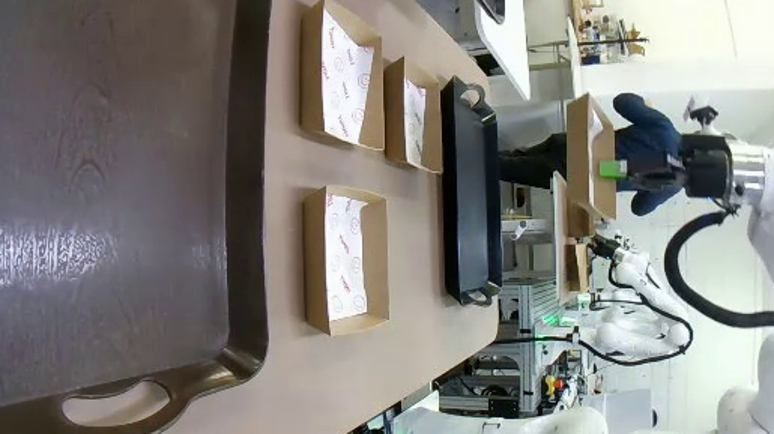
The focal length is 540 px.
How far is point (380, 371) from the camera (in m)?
0.658
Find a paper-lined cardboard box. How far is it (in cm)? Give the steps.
Position in the image: (331, 295)
Opposite edges: (346, 188), (346, 334)
Apparent size = 334 - 188 = 146 px
Real size ~ 15.7 cm
Depth = focal length * real size / apparent size = 540 * 15.7 / 146 = 58.1 cm
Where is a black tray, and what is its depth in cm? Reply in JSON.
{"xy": [123, 20], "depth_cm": 28.5}
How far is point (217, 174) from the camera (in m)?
0.388
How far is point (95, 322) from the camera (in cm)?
28.2
